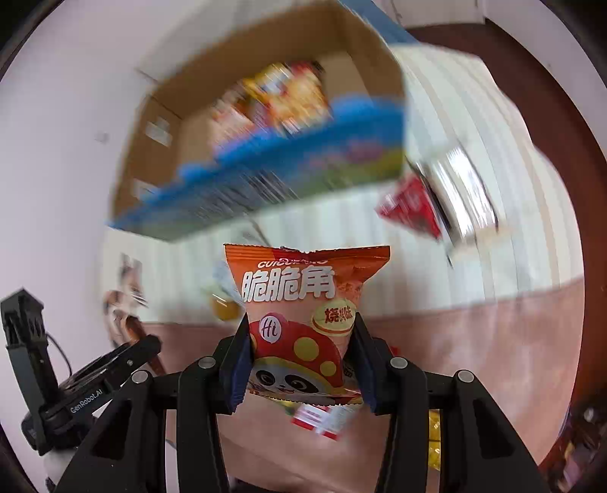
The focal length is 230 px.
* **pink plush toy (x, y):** Not in frame
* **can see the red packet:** Yes
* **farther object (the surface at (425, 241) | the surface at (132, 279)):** The surface at (132, 279)
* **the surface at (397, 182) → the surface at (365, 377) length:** 18.3cm
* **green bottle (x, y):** Green bottle not found
